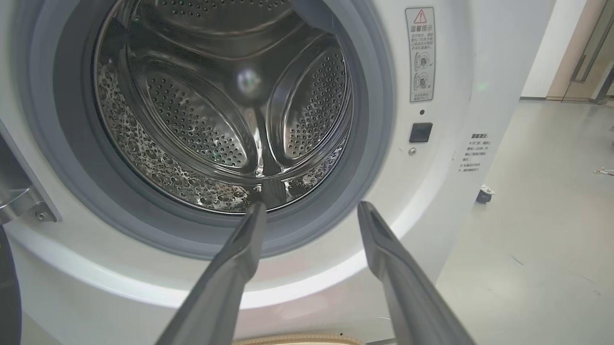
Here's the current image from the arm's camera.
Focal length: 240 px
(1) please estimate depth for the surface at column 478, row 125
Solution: about 20.7 centimeters
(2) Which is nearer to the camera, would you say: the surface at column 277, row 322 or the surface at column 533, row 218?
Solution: the surface at column 277, row 322
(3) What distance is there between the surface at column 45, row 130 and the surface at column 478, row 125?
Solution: about 37.3 centimeters
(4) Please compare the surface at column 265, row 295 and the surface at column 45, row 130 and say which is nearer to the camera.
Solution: the surface at column 45, row 130
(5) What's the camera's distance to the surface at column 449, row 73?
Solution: about 19.1 centimeters
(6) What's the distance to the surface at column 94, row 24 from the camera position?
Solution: about 19.7 centimeters
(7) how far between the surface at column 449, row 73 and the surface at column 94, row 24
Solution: about 31.2 centimeters
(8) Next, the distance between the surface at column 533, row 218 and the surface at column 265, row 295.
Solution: about 104.4 centimeters
